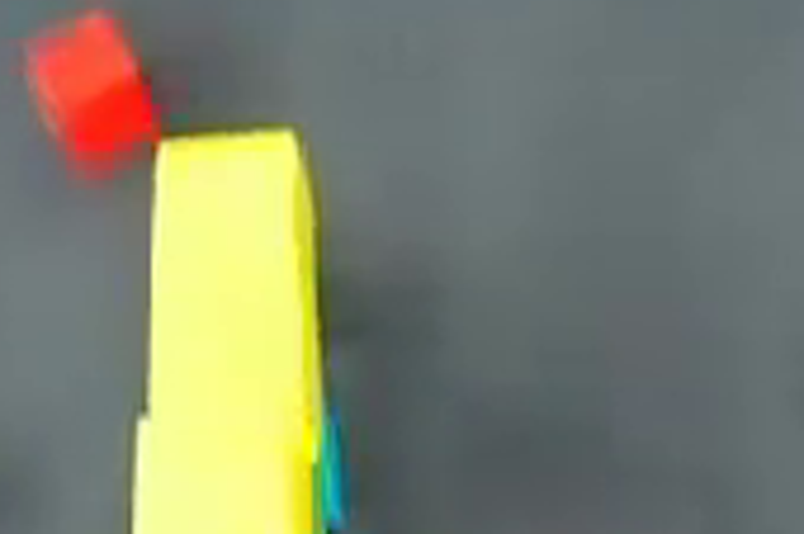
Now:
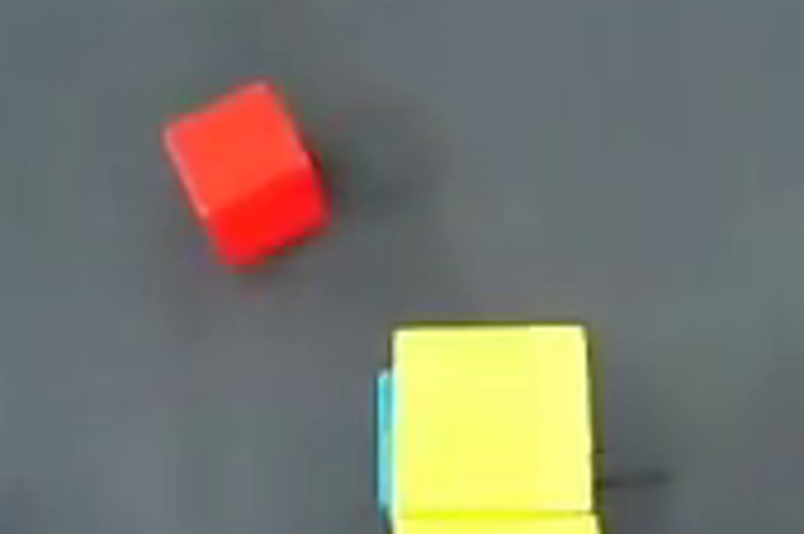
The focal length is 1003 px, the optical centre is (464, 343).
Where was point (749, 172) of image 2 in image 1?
[515, 67]
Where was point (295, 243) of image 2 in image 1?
[136, 149]
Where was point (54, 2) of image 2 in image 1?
out of view
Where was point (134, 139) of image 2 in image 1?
[10, 78]
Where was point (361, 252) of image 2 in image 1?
hidden
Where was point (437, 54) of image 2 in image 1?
out of view
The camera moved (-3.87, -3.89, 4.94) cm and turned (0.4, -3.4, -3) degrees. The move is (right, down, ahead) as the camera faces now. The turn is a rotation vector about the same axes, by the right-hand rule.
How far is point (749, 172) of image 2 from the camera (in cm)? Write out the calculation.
Match in image 1: (515, 67)
Lens distortion: too large to triangulate
Depth by eye ~ 26.8 cm
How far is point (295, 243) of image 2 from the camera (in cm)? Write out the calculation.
Match in image 1: (136, 149)
Lens distortion: too large to triangulate
Depth by eye ~ 26.5 cm
